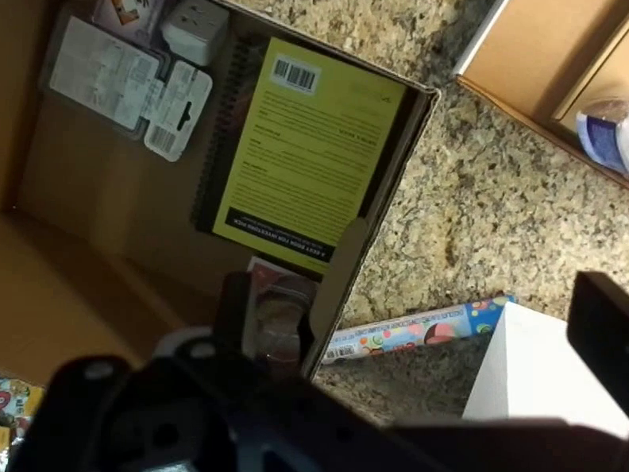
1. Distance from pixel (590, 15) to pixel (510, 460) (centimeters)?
Around 57.3 centimeters.
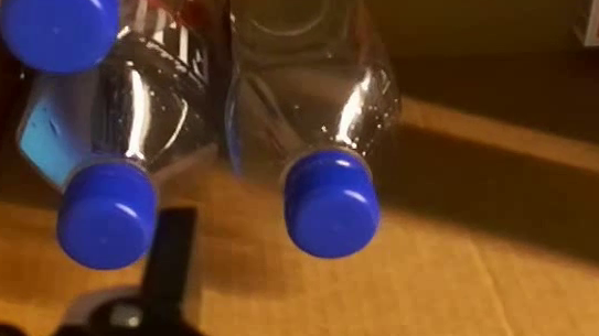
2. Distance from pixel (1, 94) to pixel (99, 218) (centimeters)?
Around 16.2 centimeters.
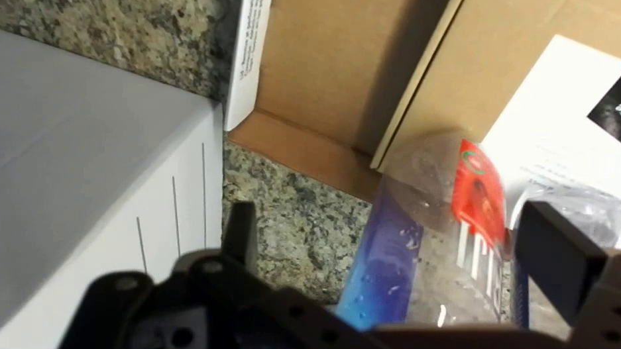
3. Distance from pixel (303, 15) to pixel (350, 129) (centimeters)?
Around 8.7 centimeters.
